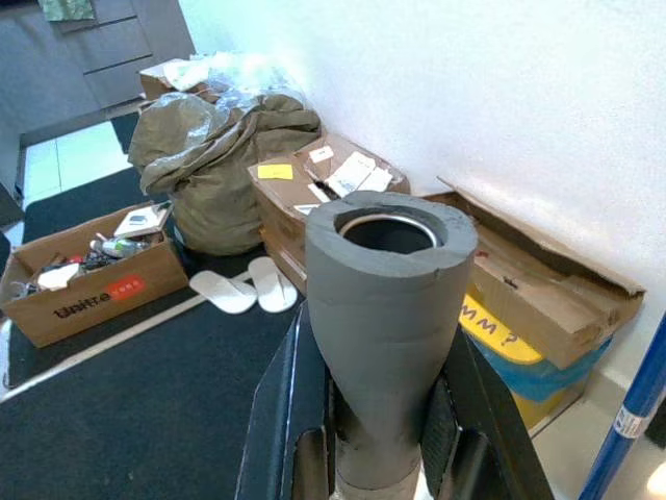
What's the camera's distance to the grey foam grip at (385, 306), in cm?
Answer:
6.0 centimetres
How broad is the grey foam grip at (385, 306), in cm?
Answer:
2.3 centimetres
Estimate the actual length of the grey foam grip at (385, 306). Report lengths in cm.
Answer:
5.0 centimetres
